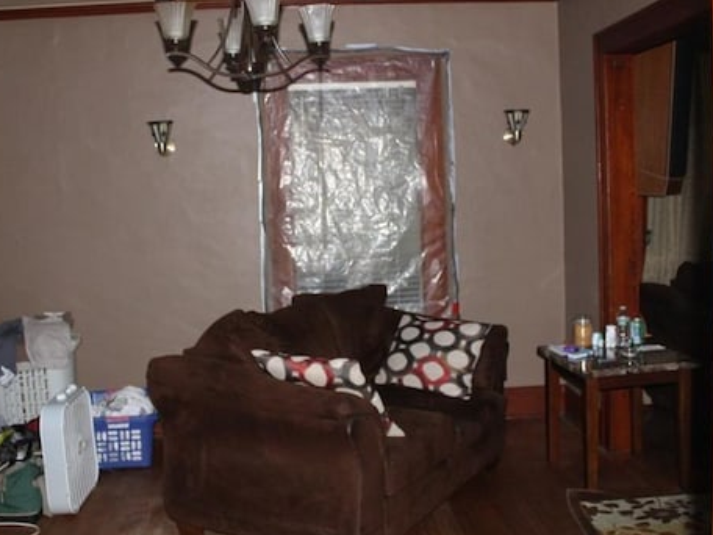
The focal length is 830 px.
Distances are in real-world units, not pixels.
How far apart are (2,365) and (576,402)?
3.33 meters

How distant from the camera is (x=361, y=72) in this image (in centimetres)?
497

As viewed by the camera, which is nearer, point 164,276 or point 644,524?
point 644,524

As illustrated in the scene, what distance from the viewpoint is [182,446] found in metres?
3.37

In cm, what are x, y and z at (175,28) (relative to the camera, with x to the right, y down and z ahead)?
(-67, -89, 306)

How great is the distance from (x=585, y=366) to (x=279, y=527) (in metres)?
1.64

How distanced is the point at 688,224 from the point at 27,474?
442 centimetres

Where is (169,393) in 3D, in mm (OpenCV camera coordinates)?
(-753, 507, 3325)

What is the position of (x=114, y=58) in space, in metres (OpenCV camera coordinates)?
(-1.44, -1.24, 4.88)

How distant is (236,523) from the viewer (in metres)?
3.29

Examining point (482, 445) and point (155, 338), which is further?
point (155, 338)

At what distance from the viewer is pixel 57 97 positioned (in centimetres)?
488

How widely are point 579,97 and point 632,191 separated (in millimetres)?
666

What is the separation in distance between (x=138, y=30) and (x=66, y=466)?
258 cm

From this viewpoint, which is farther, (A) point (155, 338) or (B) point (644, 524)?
(A) point (155, 338)

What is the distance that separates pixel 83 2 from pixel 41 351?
200cm

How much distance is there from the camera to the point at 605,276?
4.55 m

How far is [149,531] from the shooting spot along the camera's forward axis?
3.65 m

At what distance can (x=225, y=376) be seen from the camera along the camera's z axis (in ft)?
10.3

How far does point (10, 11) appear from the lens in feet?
15.6

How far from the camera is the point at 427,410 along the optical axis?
3.91 meters
